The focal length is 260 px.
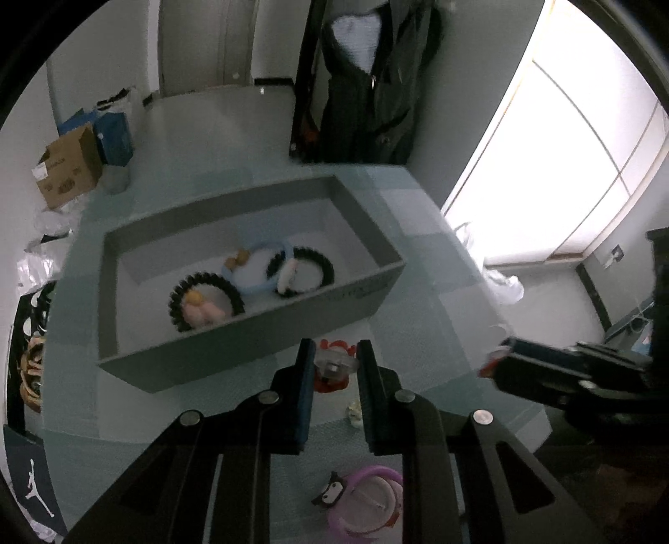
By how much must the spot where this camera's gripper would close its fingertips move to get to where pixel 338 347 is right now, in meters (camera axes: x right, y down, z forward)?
(0.002, -0.003, 0.001)

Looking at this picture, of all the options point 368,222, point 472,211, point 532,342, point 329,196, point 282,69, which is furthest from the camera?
point 282,69

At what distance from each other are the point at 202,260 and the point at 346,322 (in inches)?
4.99

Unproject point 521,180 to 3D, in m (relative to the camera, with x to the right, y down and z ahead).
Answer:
(0.390, -0.219, 0.400)

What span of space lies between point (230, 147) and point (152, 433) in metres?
1.277

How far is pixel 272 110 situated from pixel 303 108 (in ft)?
1.904

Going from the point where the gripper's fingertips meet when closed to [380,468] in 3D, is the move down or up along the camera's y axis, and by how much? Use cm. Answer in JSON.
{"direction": "down", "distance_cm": 7.3}

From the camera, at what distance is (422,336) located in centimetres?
19.6

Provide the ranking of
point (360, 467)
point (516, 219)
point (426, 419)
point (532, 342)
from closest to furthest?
point (426, 419), point (532, 342), point (360, 467), point (516, 219)

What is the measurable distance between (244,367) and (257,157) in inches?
43.60

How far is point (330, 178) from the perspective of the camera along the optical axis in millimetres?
191

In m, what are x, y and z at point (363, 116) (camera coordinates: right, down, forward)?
(0.056, -0.321, 0.414)

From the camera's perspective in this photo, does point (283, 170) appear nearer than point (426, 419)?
No

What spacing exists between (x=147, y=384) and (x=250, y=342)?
0.075 metres

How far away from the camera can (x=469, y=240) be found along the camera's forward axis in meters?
0.528

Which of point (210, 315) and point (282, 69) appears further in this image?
point (282, 69)

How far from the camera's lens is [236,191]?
163mm

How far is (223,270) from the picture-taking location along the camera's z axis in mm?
187

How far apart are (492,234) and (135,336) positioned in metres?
0.712

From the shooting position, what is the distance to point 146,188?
23.4cm

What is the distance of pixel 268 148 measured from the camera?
42.76 inches

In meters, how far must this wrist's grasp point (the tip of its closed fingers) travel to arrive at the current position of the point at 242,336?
0.048

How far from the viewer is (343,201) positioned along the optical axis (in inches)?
7.56

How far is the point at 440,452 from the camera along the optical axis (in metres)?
0.053

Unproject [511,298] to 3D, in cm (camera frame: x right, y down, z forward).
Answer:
(45.2, 3.2, 54.6)

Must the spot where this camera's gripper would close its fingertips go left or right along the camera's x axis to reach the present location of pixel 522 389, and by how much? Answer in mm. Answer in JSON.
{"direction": "right", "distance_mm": 87}

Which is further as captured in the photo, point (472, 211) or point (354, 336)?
point (472, 211)
